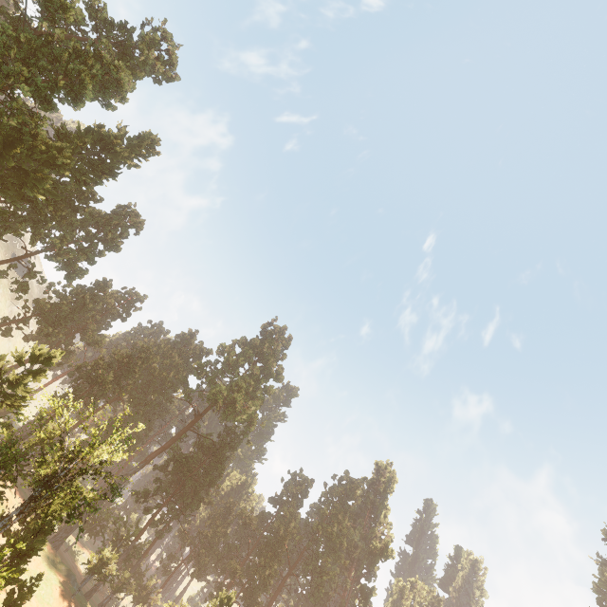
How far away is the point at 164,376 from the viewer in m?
62.2

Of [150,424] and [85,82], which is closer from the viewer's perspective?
[85,82]

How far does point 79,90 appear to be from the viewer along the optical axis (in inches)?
1247

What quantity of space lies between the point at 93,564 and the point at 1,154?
157 feet

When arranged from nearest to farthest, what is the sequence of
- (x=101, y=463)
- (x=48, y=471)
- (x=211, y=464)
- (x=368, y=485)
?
(x=48, y=471) → (x=101, y=463) → (x=211, y=464) → (x=368, y=485)

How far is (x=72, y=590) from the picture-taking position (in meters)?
38.7

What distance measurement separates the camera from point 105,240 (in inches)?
1783

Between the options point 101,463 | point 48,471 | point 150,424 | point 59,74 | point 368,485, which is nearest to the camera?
point 48,471

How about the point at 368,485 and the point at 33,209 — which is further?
the point at 368,485

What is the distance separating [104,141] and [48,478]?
36218 millimetres

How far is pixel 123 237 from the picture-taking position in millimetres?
46969

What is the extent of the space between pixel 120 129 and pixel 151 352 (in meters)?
35.7

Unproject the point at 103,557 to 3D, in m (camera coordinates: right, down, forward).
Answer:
(-25.78, 32.76, 39.19)

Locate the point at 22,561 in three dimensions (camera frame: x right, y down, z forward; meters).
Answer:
(-21.12, 19.41, 22.80)

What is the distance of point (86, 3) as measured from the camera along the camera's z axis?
3856cm

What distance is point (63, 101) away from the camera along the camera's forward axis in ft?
124

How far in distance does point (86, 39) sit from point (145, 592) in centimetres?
8236

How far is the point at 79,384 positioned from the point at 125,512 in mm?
41992

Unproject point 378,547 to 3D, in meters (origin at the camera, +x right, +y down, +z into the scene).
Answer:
(16.61, 53.81, 66.88)

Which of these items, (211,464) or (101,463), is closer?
(101,463)

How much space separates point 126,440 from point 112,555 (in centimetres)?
2915

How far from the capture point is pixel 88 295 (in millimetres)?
50781

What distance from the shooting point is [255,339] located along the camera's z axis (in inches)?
2635
